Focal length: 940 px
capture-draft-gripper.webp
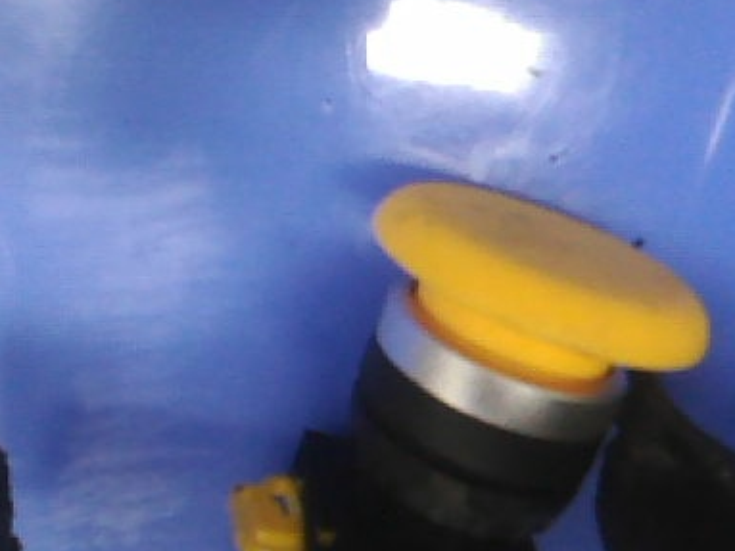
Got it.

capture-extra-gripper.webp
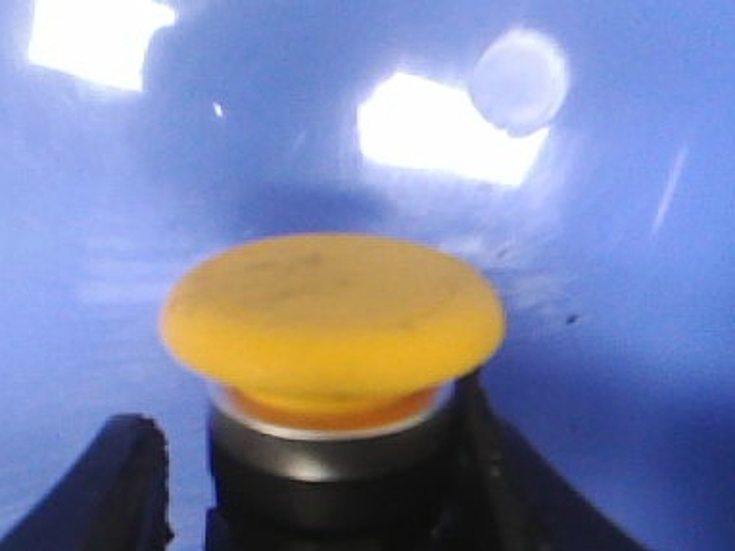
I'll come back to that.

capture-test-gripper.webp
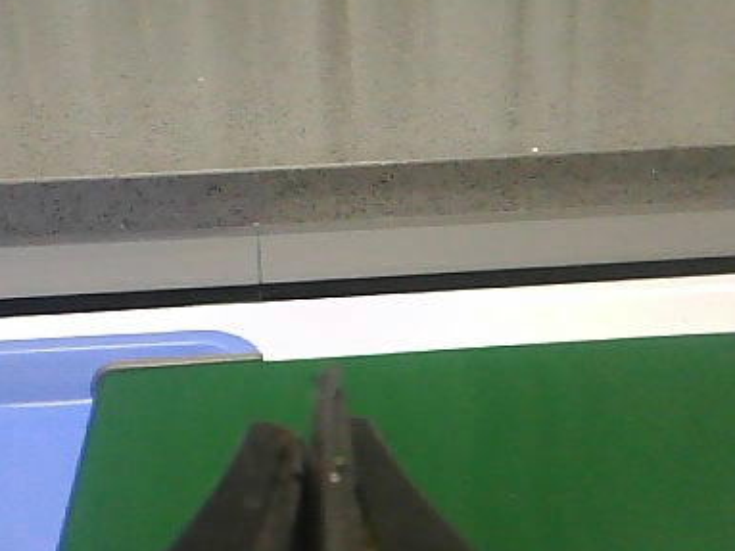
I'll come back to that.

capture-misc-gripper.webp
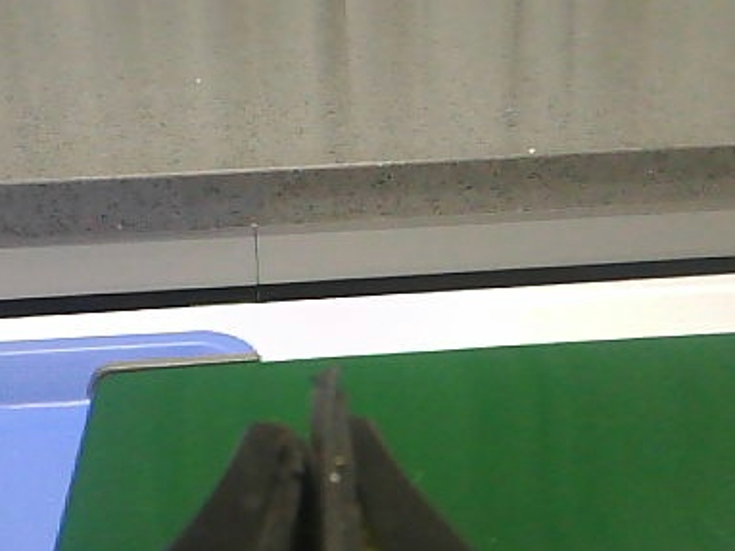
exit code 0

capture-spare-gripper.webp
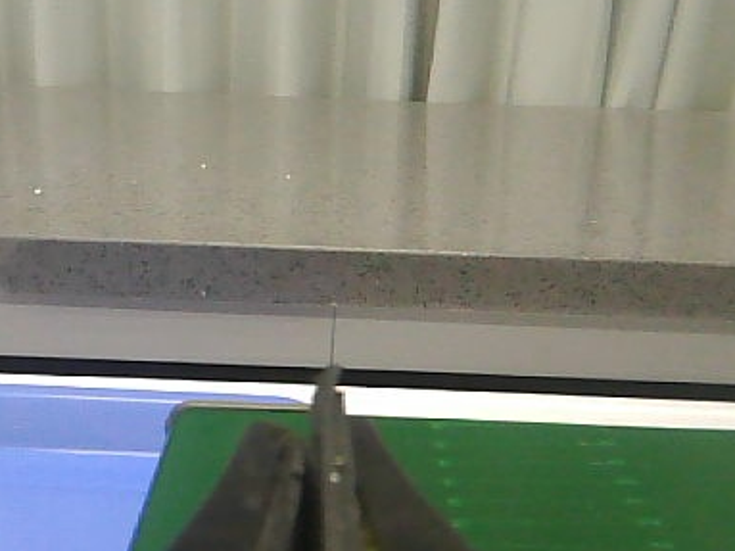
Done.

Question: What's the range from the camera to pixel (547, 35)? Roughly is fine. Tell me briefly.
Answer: 103 centimetres from the camera.

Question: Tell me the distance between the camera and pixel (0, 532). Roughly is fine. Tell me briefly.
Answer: 43 centimetres or so.

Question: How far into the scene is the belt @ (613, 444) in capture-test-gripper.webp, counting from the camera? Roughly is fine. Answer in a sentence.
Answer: The belt @ (613, 444) in capture-test-gripper.webp sits about 38 centimetres away.

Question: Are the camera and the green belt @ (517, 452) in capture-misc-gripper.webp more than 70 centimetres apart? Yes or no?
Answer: no

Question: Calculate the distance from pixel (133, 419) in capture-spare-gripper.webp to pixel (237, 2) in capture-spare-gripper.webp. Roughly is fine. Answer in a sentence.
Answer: It comes to 65 centimetres.

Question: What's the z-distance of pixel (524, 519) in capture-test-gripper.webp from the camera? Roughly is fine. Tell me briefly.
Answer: Somewhere near 35 centimetres.

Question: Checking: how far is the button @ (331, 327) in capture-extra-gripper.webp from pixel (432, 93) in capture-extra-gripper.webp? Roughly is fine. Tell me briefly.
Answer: 6 centimetres

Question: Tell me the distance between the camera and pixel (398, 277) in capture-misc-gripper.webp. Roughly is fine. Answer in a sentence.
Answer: The depth is 61 centimetres.

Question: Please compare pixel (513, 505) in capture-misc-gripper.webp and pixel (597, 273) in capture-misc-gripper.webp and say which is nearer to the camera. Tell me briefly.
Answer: Pixel (513, 505) in capture-misc-gripper.webp, I think.

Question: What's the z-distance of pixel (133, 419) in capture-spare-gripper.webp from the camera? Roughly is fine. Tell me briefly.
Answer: Looks like 50 centimetres.

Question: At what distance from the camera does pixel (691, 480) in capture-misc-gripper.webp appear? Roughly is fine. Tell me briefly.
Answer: Approximately 37 centimetres.

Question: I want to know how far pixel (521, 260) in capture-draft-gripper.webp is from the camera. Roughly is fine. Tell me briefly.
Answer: 10 centimetres.

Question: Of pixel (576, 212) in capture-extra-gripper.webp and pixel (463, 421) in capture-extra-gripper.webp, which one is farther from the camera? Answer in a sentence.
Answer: Pixel (576, 212) in capture-extra-gripper.webp is farther.

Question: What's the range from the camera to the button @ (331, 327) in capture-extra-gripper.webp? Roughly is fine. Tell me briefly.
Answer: Estimated at 10 centimetres.

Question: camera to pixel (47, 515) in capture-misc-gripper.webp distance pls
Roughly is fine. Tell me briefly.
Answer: Close to 43 centimetres.

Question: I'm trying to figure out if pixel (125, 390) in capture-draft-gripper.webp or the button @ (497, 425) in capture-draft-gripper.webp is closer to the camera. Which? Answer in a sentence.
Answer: The button @ (497, 425) in capture-draft-gripper.webp is closer to the camera.

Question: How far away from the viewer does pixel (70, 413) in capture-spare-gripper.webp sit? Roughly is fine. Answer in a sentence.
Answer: I'd say 50 centimetres.

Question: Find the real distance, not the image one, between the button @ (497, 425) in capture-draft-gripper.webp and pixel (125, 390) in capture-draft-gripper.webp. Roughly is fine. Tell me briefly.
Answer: About 5 centimetres.

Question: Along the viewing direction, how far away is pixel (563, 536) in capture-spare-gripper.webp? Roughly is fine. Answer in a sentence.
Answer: That's 36 centimetres.

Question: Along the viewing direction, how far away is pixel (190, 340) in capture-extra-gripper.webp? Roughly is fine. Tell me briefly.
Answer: Approximately 10 centimetres.

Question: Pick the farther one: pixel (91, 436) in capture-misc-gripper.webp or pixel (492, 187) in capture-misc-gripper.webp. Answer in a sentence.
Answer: Pixel (492, 187) in capture-misc-gripper.webp is further away.

